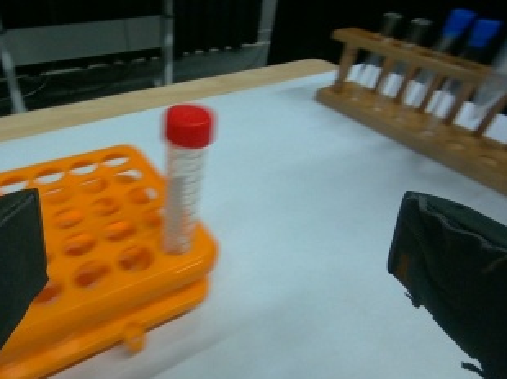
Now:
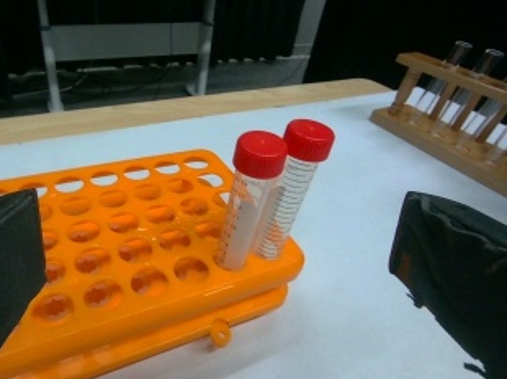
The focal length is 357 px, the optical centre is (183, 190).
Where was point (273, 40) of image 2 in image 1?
[237, 27]
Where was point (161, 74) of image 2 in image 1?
[126, 71]
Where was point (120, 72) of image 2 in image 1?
[85, 72]
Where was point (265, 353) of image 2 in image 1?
[188, 353]
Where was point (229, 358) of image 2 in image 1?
[149, 363]
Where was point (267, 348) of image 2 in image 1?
[190, 348]
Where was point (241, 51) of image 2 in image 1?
[206, 41]
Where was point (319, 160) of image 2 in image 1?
[201, 147]
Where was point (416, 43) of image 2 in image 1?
[370, 20]
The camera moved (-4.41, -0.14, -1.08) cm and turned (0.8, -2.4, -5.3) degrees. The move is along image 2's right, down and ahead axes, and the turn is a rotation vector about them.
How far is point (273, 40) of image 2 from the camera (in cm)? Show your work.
In image 1: (237, 27)
Lens distortion: small
Corrected for the turn = (237, 27) rotated by (-0.8, 2.4, 5.3) degrees = (267, 38)
Shift in x = 267 - 273 = -6 px, too small to triangulate
Depth by eye ~ 246.9 cm
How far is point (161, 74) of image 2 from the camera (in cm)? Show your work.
In image 1: (126, 71)
Lens distortion: small
Corrected for the turn = (126, 71) rotated by (-0.8, 2.4, 5.3) degrees = (152, 73)
Shift in x = 152 - 161 = -9 px, too small to triangulate
Depth by eye ~ 216.0 cm
